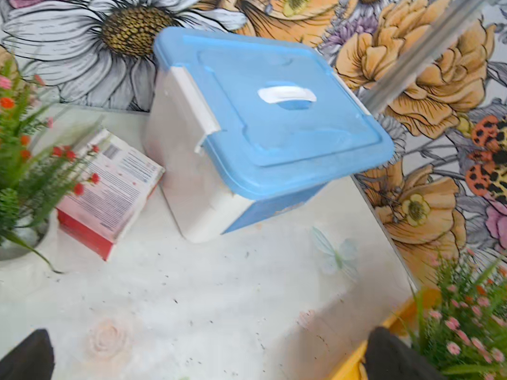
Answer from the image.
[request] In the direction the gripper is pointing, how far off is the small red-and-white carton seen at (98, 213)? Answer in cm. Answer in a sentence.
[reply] The along-axis distance from the fingertips to the small red-and-white carton seen at (98, 213) works out to 24.5 centimeters.
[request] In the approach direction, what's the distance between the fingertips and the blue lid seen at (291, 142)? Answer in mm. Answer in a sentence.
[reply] The blue lid seen at (291, 142) lies ahead of the gripper tips, along the gripper axis, by 285 millimeters.
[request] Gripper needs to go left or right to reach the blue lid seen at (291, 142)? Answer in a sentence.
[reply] To line up with the blue lid seen at (291, 142), the gripper must shift right.
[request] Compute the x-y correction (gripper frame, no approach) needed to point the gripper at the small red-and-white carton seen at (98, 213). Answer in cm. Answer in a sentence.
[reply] The in-plane displacement from the gripper axis to the small red-and-white carton seen at (98, 213) amounts to 13.3 centimeters to the left and 12.3 centimeters down.
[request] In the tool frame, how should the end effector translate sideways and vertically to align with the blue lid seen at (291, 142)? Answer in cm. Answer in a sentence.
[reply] The in-plane displacement from the gripper axis to the blue lid seen at (291, 142) amounts to 9.1 centimeters to the right and 5.6 centimeters down.
